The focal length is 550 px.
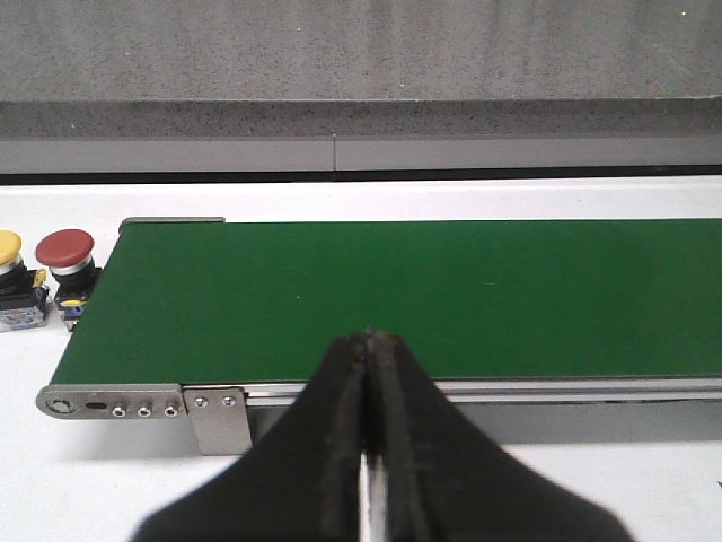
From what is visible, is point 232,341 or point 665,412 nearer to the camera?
point 232,341

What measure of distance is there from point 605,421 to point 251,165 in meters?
0.410

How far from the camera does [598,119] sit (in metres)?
0.549

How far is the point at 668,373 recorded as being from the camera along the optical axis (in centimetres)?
32.6

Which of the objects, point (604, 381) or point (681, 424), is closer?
point (604, 381)

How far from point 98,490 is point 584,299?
1.082ft

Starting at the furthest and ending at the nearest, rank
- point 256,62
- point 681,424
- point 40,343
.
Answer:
point 256,62
point 40,343
point 681,424

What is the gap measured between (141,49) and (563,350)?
0.536m

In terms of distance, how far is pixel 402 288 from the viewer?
14.85 inches

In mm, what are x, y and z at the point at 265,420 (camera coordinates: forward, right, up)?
(371, -64, -116)

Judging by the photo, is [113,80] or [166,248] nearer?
[166,248]

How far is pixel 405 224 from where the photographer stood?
43.0 cm

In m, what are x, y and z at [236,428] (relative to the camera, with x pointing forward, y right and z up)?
(0.338, -0.076, -0.111)

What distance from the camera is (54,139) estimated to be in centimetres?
55.5

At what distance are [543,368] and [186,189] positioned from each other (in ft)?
1.341

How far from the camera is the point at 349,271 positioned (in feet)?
1.280

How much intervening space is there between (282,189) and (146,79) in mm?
170

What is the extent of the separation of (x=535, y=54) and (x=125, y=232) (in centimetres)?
46.7

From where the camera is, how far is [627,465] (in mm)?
357

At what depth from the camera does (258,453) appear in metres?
0.072

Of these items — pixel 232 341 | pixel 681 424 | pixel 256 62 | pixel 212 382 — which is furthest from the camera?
pixel 256 62

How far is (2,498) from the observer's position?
0.332 m

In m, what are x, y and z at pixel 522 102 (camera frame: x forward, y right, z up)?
(0.535, 0.155, 0.138)
